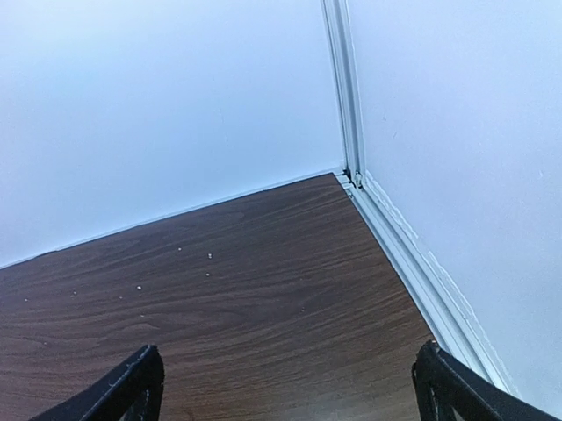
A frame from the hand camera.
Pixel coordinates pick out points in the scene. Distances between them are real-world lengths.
A straight line from point (74,118) to point (393,128) would be 0.508 m long.
In this photo, of point (420,383) and point (345,21), the more distant one is point (345,21).
The camera's distance to point (358,224) comes out to 0.396 m.
